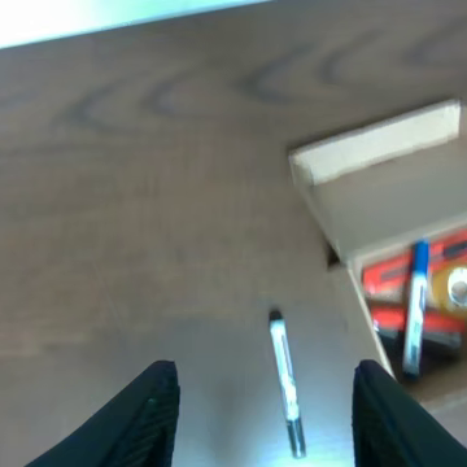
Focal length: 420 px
Q1. Is the tape roll in the direction the gripper goes when it moves left in the camera image?
A1. No.

Q2. If I tell the robot to shift its gripper rightward in the camera frame, will that help it reach the tape roll?
A2. Yes.

